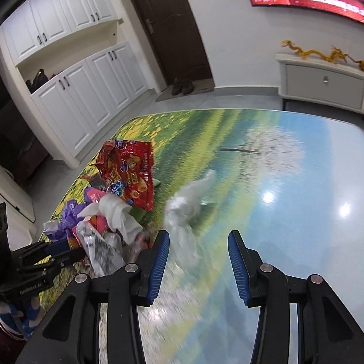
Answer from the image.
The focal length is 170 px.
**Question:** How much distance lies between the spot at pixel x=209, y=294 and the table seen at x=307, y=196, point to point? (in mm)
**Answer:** 145

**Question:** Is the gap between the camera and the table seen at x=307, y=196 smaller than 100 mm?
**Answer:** no

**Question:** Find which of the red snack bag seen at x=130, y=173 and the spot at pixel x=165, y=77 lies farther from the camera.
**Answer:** spot at pixel x=165, y=77

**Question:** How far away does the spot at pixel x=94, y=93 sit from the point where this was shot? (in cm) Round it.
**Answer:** 155

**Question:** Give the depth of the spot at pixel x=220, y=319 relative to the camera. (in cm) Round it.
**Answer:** 11

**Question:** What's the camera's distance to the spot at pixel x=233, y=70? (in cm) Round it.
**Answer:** 122

